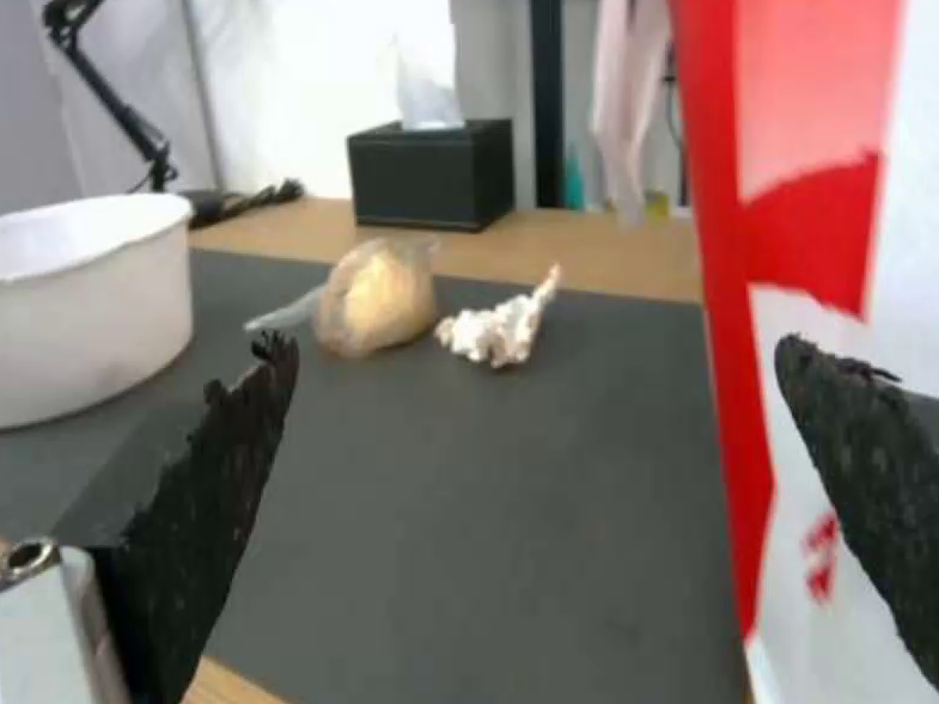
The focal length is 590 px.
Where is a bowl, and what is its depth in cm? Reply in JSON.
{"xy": [54, 306], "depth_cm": 41.0}
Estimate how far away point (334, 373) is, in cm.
47.1
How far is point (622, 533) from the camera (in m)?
0.31
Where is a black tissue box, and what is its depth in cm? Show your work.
Location: (449, 177)
Opposite edges: (351, 179), (513, 174)
Size in the image = sqrt((513 - 351)**2 + (179 - 174)**2) = 162 px
Actual size ~ 22.8 cm
Distance = focal length * actual size / size in the image = 590 * 22.8 / 162 = 83.0 cm
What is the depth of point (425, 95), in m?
0.79
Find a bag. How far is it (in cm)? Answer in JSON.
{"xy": [871, 73], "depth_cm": 14.2}
